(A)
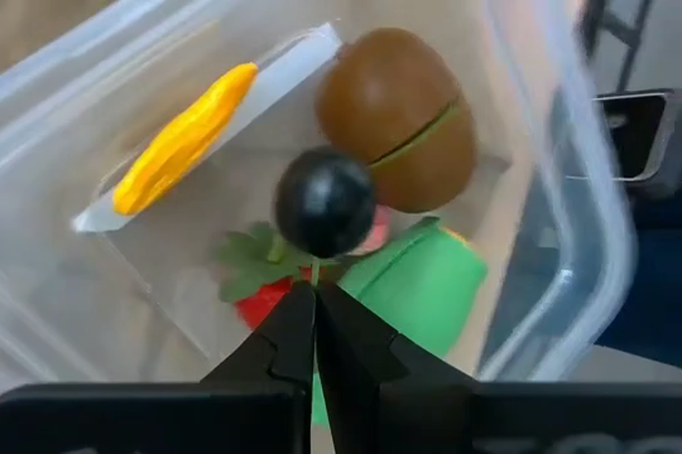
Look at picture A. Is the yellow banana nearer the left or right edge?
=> left
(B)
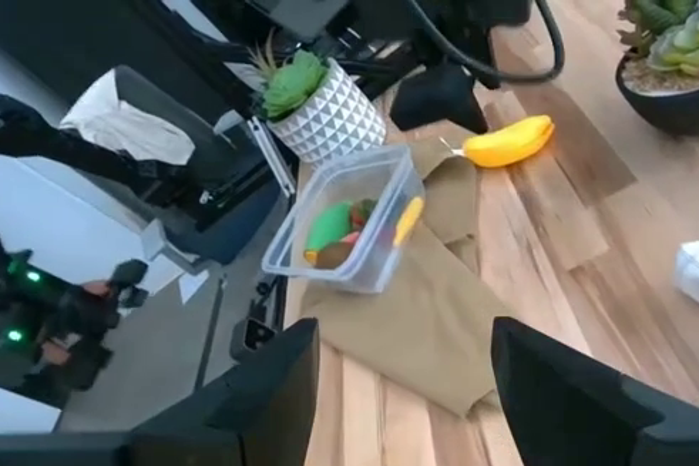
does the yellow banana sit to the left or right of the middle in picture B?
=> right
